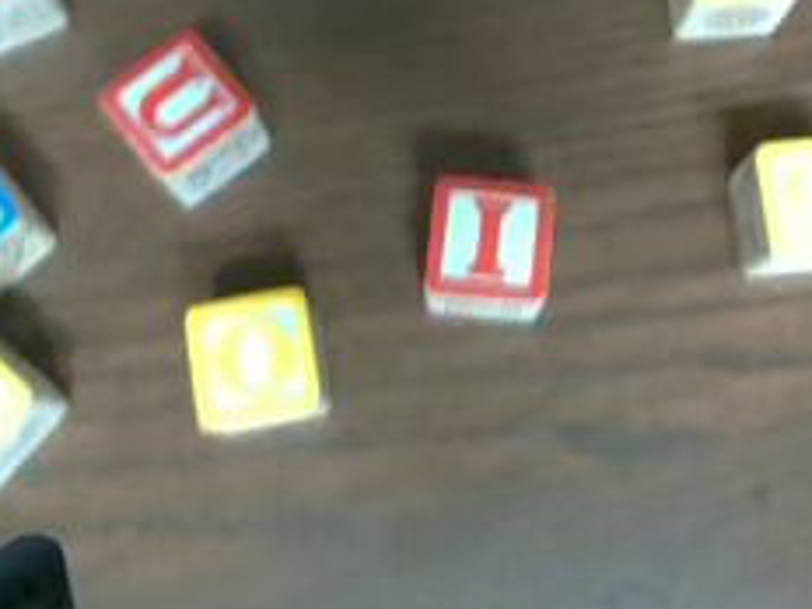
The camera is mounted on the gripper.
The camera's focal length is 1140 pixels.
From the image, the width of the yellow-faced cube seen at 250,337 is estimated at 30 millimeters.
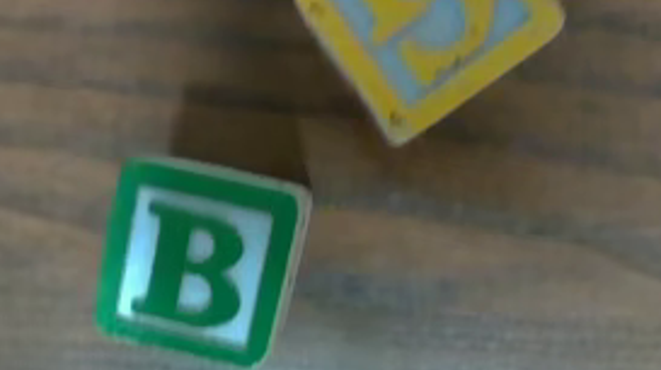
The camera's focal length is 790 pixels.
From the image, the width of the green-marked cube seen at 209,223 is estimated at 31 millimeters.
